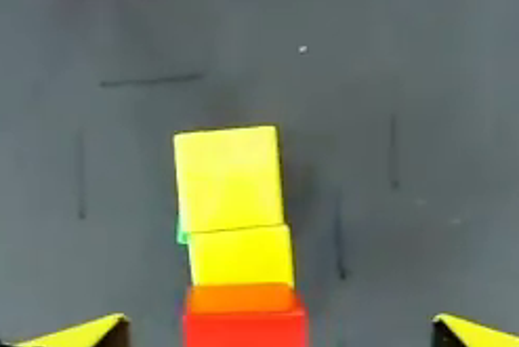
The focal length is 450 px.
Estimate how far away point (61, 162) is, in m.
0.21
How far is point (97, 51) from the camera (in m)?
0.21
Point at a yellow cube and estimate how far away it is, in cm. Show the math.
Pixel: (230, 255)
Edges: (190, 255), (291, 255)
Apparent span = 291 - 190 = 101 px
Real span ≈ 3.1 cm
Distance = focal length * real span / apparent span = 450 * 3.1 / 101 = 13.8 cm
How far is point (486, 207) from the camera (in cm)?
24.4
